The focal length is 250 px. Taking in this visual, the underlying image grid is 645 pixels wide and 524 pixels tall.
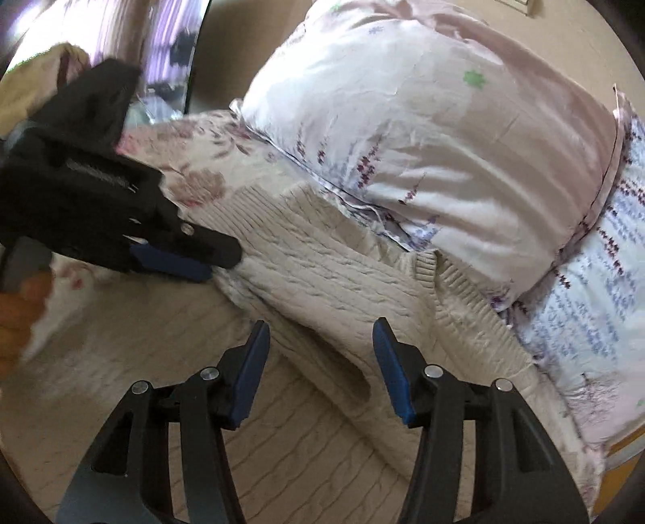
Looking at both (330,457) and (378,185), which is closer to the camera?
(330,457)

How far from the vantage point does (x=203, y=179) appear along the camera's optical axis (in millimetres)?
252

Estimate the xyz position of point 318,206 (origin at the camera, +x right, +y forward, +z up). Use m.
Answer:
(-0.003, 0.249, 0.056)

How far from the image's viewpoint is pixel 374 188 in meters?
0.258

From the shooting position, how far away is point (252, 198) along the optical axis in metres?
0.212

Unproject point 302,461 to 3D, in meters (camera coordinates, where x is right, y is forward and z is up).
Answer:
(-0.011, 0.104, -0.110)

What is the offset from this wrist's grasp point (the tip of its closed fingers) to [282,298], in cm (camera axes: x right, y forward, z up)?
(-2.6, 2.9, 1.3)

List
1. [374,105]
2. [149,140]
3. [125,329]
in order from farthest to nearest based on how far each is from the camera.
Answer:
[149,140] → [374,105] → [125,329]

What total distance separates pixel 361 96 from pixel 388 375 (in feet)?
0.855

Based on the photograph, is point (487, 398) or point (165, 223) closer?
point (487, 398)

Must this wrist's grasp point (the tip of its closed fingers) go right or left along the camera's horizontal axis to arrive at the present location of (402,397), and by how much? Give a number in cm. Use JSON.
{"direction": "right", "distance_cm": 2.6}

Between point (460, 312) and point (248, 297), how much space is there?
0.204 metres

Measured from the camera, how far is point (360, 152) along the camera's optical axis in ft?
0.817

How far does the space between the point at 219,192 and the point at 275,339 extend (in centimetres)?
17.9

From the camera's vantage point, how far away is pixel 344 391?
13.3 centimetres

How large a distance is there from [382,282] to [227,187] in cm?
20.0

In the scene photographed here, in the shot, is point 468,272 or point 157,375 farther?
point 468,272

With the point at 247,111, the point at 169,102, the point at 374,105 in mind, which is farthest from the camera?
the point at 169,102

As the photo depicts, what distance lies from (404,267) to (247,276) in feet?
0.514

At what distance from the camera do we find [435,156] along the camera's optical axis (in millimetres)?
209

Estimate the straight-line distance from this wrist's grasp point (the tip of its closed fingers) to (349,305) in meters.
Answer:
0.033

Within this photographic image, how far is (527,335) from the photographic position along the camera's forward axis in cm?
22.1

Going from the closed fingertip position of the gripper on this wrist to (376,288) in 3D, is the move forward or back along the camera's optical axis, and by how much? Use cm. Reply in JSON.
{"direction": "forward", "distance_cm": 3.6}

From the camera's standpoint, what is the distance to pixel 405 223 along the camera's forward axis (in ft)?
0.876

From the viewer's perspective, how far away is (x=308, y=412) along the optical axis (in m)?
0.127

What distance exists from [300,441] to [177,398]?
0.273ft

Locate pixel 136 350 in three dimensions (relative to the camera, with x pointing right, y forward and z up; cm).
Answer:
(-11.2, 11.1, -5.3)
